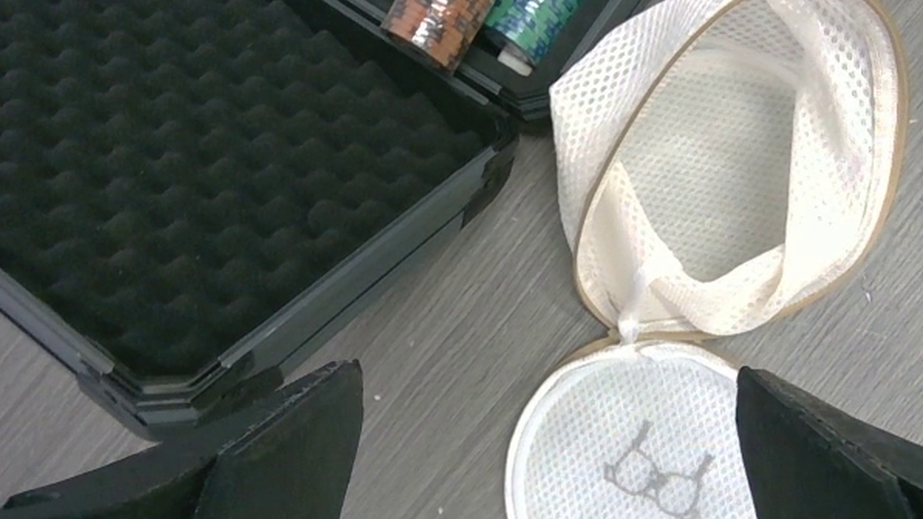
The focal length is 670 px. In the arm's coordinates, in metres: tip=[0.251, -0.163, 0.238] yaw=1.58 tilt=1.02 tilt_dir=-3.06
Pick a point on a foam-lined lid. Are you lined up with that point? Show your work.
Foam-lined lid: pixel (135, 152)
Going straight down, the gripper lands at: (601, 386)
Gap right in the image ~ -0.195 m
Gap up in the image ~ 0.100 m
Image right, in the arm's axes = (cos(yaw), sin(yaw)) = (cos(1.58), sin(1.58)) = (-0.009, 1.000)
Image up, in the arm's axes = (-sin(yaw), cos(yaw)) = (-1.000, -0.009)
Move = gap right * image right + gap up * image up = -0.195 * (-0.009, 1.000) + 0.100 * (-1.000, -0.009) = (-0.098, -0.196) m
Goal = tip + move = (0.251, -0.163) + (-0.098, -0.196) = (0.153, -0.359) m
Length of the move = sqrt((-0.098)**2 + (-0.196)**2) = 0.219 m
Lined up (within 0.02 m)? 0.219 >= 0.02, so no
